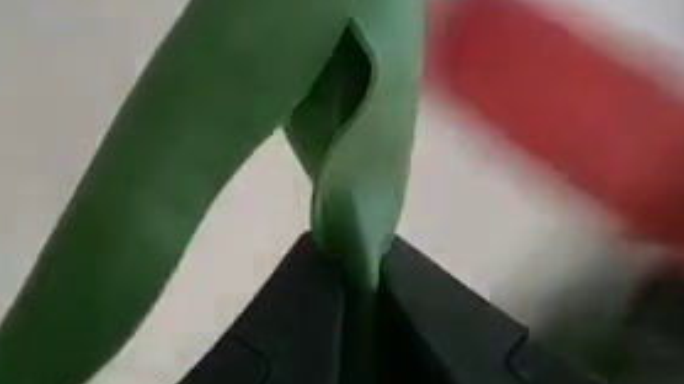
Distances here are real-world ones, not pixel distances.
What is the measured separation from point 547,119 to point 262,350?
0.189 meters

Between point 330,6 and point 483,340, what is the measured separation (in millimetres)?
34

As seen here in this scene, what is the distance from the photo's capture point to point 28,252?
0.258 meters

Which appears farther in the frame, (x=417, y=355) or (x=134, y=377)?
(x=134, y=377)

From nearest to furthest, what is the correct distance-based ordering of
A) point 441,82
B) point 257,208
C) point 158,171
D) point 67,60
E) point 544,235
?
point 158,171, point 67,60, point 441,82, point 257,208, point 544,235

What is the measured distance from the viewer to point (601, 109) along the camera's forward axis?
24.1cm

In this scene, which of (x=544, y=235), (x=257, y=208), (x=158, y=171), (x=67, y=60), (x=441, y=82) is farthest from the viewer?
(x=544, y=235)

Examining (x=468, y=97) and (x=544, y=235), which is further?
(x=544, y=235)

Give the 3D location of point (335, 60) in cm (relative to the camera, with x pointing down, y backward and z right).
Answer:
(-1.4, -8.1, -0.1)

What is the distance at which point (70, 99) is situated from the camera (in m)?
0.233

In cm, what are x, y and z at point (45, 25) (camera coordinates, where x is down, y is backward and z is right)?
(-4.6, -21.5, -8.3)

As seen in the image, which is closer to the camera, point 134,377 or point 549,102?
point 549,102

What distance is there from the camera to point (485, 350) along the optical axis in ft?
0.240

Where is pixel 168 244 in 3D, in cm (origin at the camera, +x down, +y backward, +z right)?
(0.5, -7.3, -1.6)

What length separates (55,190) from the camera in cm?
25.0

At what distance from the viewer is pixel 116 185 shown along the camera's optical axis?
0.071 meters

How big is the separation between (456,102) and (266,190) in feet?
0.294

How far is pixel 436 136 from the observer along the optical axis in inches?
14.22

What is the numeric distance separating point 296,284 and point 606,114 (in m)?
0.178

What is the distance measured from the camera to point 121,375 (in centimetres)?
32.5

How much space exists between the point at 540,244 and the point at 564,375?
43.1cm

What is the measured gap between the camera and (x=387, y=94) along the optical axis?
3.28 inches

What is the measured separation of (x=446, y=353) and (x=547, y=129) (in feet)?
0.588
